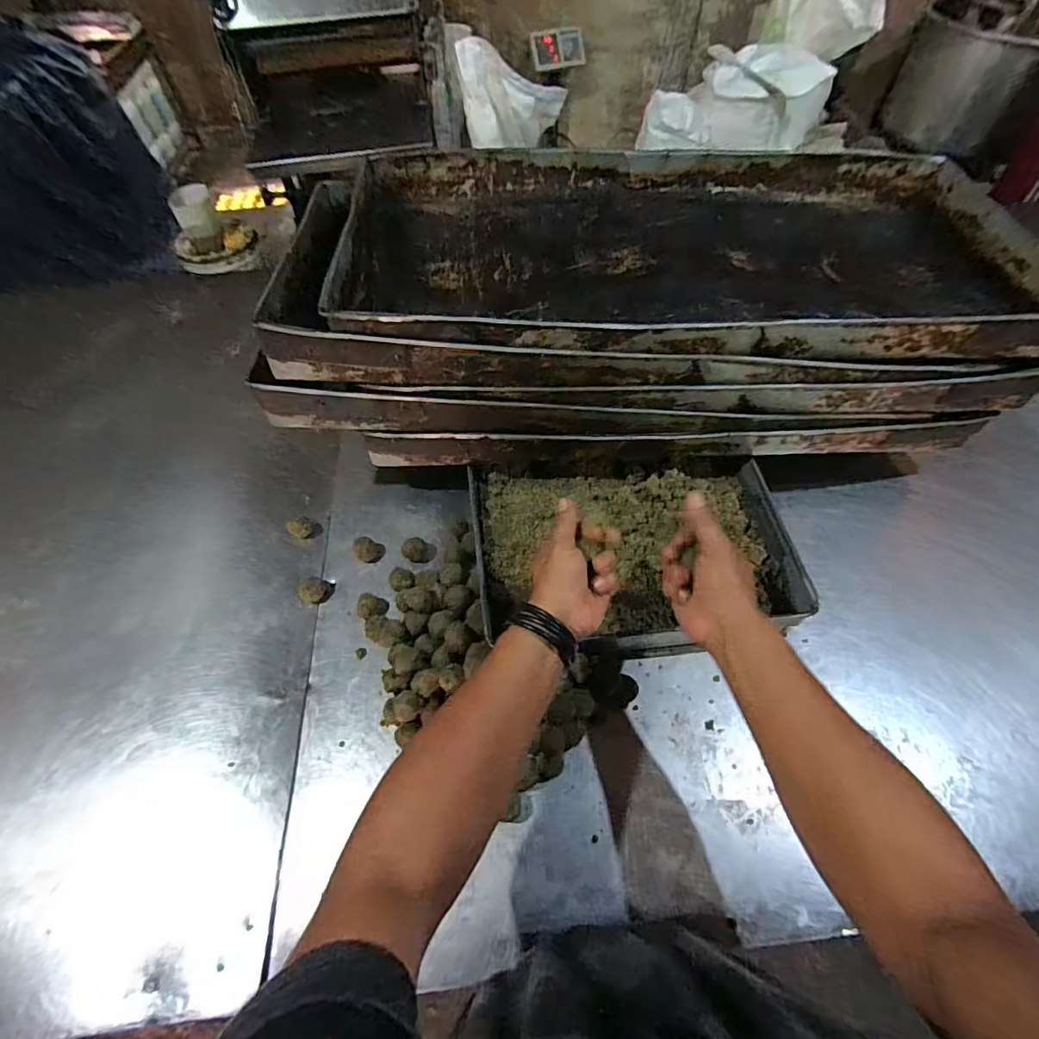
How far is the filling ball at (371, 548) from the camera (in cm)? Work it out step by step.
Edge pixels: (352, 549), (385, 549)
Actual span ≈ 4.3 cm
Span in the image = 385 - 352 = 33 px
Focal length ≈ 500 px
Distance from the camera = focal length × actual span / span in the image = 500 × 4.3 / 33 = 65.2 cm
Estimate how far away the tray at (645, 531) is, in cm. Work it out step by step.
Edge pixels: (476, 564), (797, 555)
Actual span ≈ 39.9 cm
Span in the image = √((797 - 476)² + (564 - 555)²) = 321 px
Distance from the camera = focal length × actual span / span in the image = 500 × 39.9 / 321 = 62.1 cm
